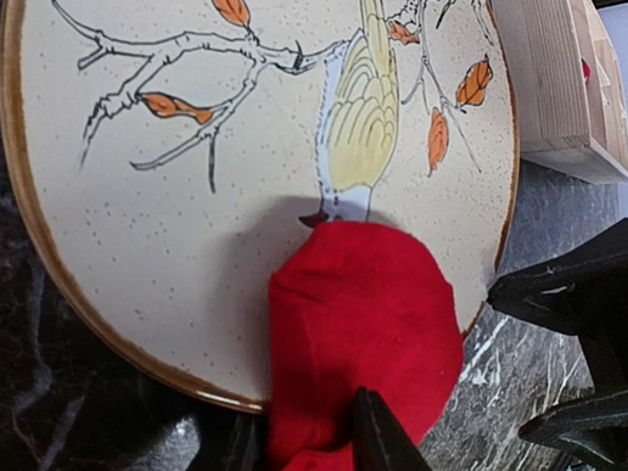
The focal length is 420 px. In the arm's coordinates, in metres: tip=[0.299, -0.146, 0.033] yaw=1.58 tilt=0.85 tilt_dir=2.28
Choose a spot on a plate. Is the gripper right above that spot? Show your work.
Plate: at (231, 72)
Spot straight below the gripper: (305, 406)
Offset right in the picture ≈ -0.012 m
Offset up in the picture ≈ 0.081 m
Picture right, in the arm's axes = (cos(yaw), sin(yaw)) = (cos(1.58), sin(1.58)) = (-0.009, 1.000)
Picture up, in the arm's axes = (-sin(yaw), cos(yaw)) = (-1.000, -0.009)
Move = offset right * picture right + offset up * picture up = -0.012 * (-0.009, 1.000) + 0.081 * (-1.000, -0.009) = (-0.081, -0.013) m
Goal = tip + move = (0.299, -0.146) + (-0.081, -0.013) = (0.218, -0.159) m
Distance to move = sqrt((-0.081)^2 + (-0.013)^2) = 0.082 m
Lined up (within 0.02 m)? 0.082 >= 0.02, so no
